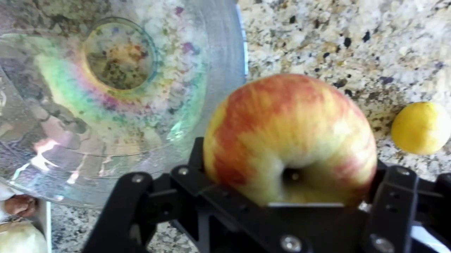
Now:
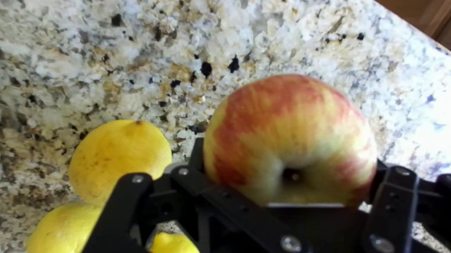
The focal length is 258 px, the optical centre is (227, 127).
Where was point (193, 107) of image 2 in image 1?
[337, 69]
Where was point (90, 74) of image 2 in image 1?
[274, 56]
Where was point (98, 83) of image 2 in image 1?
[278, 61]
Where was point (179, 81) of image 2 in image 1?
[328, 53]
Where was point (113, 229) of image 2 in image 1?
on the gripper
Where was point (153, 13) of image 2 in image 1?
[315, 11]
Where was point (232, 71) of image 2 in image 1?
[365, 41]
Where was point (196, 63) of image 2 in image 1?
[341, 39]
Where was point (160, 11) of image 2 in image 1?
[319, 9]
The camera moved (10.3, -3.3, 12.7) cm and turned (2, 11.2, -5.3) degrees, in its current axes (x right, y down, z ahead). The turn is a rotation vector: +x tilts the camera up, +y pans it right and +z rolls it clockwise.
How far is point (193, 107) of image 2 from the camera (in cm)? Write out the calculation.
Match in image 1: (337, 69)
Lens distortion: small
Corrected for the turn = (337, 69) rotated by (-2, -11.2, 5.3) degrees = (285, 89)
Disparity in x = 285 - 193 = 92 px
Pixels from centre = 285 - 227 = 58 px
Depth = (focal length × move right - pixels from centre × move ahead) / disparity = (258 × 10.3 - 58 × 12.7) / 92 = (2657.4 - 736.6) / 92 = 1920.8 / 92 = 20.9 cm
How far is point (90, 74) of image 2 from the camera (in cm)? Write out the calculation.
Match in image 1: (274, 56)
Lens distortion: small
Corrected for the turn = (274, 56) rotated by (-2, -11.2, 5.3) degrees = (229, 69)
Disparity in x = 229 - 90 = 139 px
Pixels from centre = 229 - 227 = 2 px
Depth = (focal length × move right - pixels from centre × move ahead) / disparity = (258 × 10.3 - 2 × 12.7) / 139 = (2657.4 - 25.4) / 139 = 2632 / 139 = 18.9 cm
